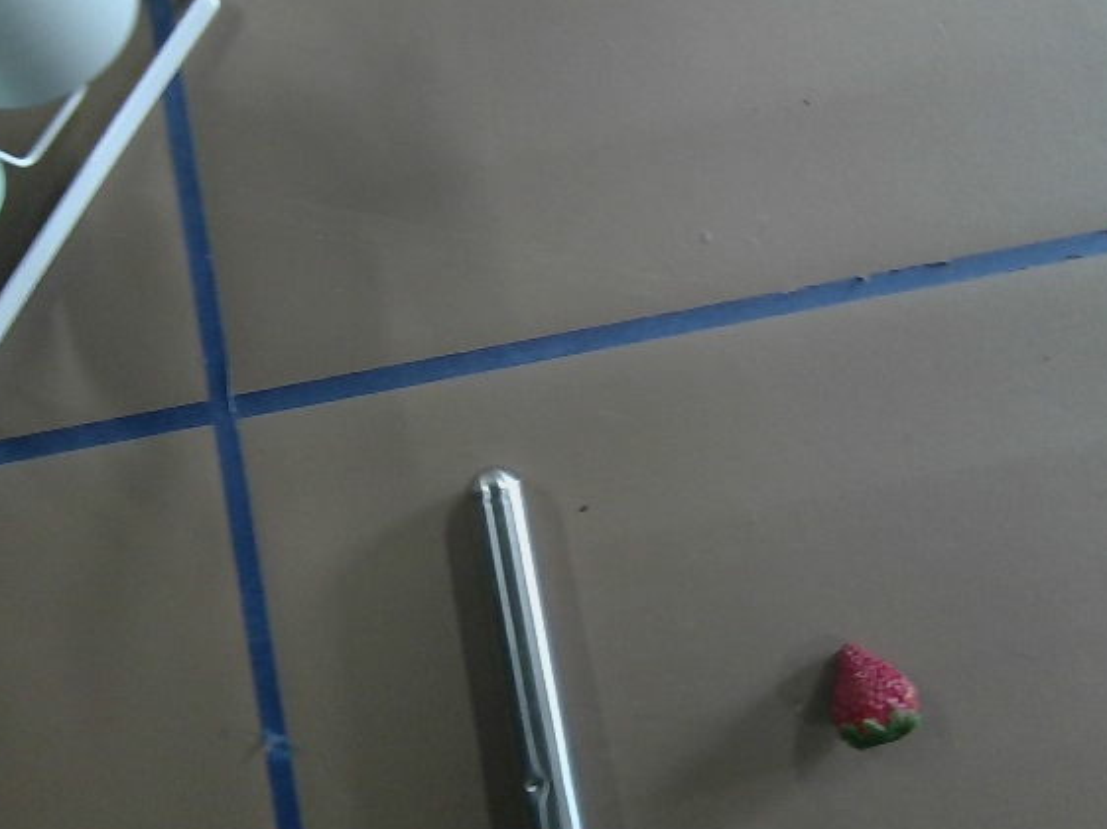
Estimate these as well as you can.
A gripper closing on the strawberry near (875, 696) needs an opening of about 3 centimeters.
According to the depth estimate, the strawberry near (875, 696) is 34 centimeters from the camera.
